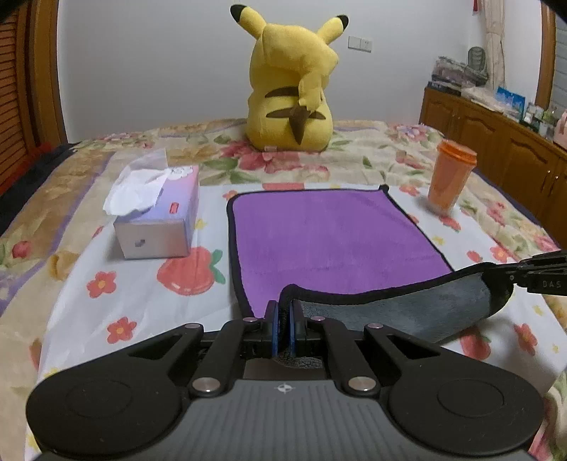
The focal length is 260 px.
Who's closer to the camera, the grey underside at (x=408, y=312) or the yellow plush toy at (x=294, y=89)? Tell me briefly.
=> The grey underside.
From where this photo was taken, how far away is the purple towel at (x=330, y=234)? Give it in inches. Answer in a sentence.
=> It's 13.8 inches away.
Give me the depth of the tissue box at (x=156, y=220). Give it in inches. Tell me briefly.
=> About 10.4 inches.
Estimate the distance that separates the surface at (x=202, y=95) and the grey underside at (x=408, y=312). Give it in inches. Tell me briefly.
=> Around 62.7 inches, point to point.
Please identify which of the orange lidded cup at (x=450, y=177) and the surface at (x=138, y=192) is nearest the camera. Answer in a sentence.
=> The surface at (x=138, y=192) sits closer.
